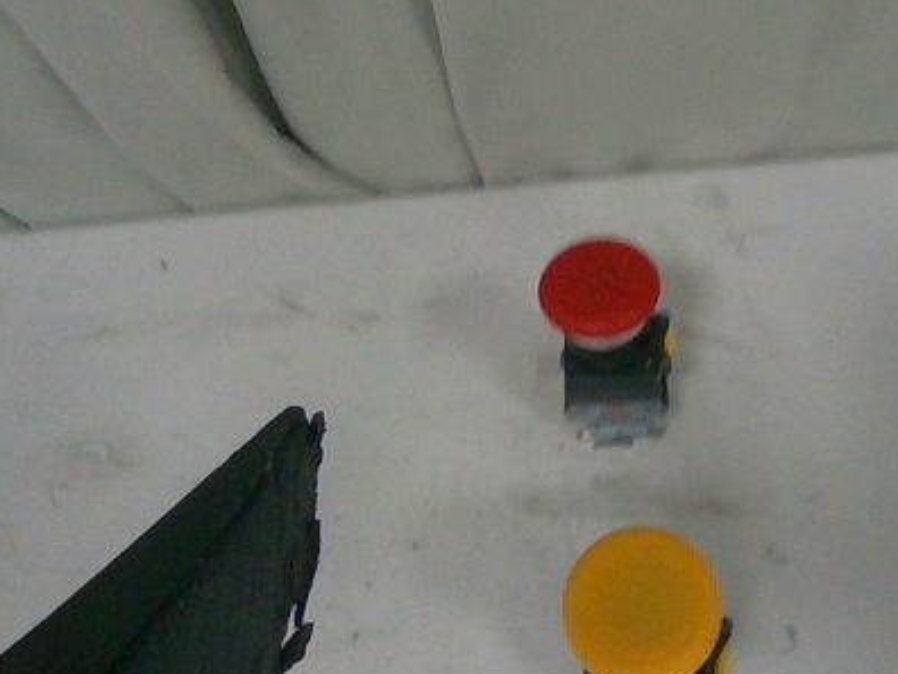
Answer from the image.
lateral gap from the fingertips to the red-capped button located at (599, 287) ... Left 0.2 centimetres
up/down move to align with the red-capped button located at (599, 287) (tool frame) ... Down 9.0 centimetres
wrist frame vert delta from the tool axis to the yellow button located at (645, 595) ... Down 11.8 centimetres
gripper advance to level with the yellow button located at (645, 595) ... 6.4 centimetres
